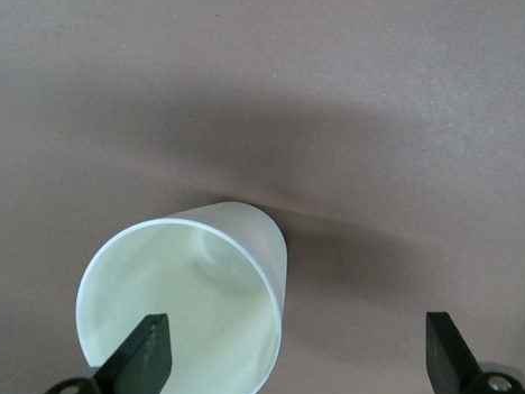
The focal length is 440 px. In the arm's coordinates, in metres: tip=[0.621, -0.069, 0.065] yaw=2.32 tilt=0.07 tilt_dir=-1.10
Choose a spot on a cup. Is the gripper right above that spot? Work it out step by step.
Cup: at (206, 265)
Spot straight below the gripper: (312, 261)
Gap right in the picture ≈ -0.056 m
Gap up in the picture ≈ -0.003 m
Picture right, in the arm's axes = (cos(yaw), sin(yaw)) = (cos(2.32), sin(2.32)) = (-0.681, 0.732)
Picture up, in the arm's axes = (-sin(yaw), cos(yaw)) = (-0.732, -0.681)
Move = gap right * picture right + gap up * picture up = -0.056 * (-0.681, 0.732) + (-0.003) * (-0.732, -0.681) = (0.040, -0.039) m
Target = tip + move = (0.621, -0.069) + (0.040, -0.039) = (0.661, -0.108) m
Length of the move = sqrt(0.040^2 + (-0.039)^2) = 0.056 m
Lined up (within 0.02 m)? 0.056 >= 0.02, so no
